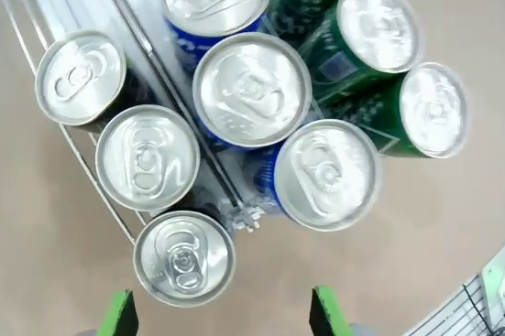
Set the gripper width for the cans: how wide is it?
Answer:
I'd estimate 5.2 cm.
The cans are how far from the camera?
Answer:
Approximately 14.0 cm.
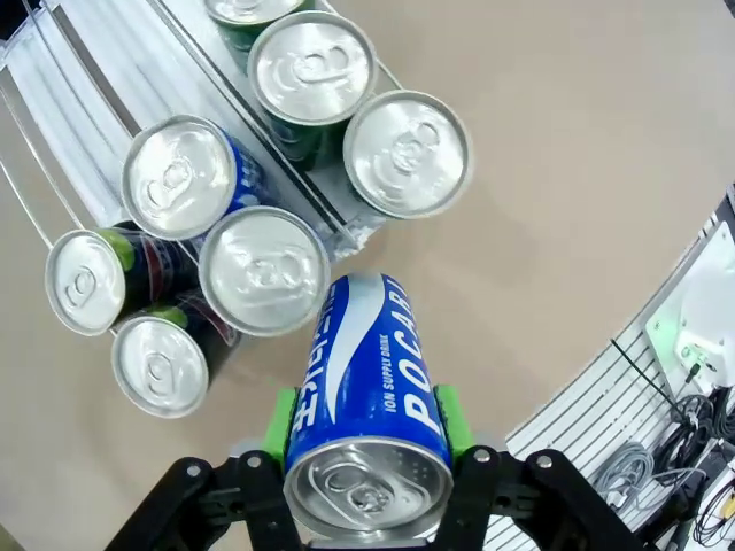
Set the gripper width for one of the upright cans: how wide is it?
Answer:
I'd estimate 5.1 cm.
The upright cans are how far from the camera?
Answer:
Approximately 15.9 cm.
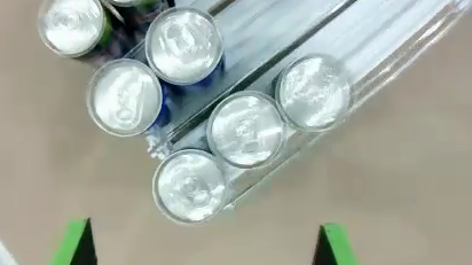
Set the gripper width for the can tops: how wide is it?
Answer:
I'd estimate 5.2 cm.
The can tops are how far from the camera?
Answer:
Approximately 27.0 cm.
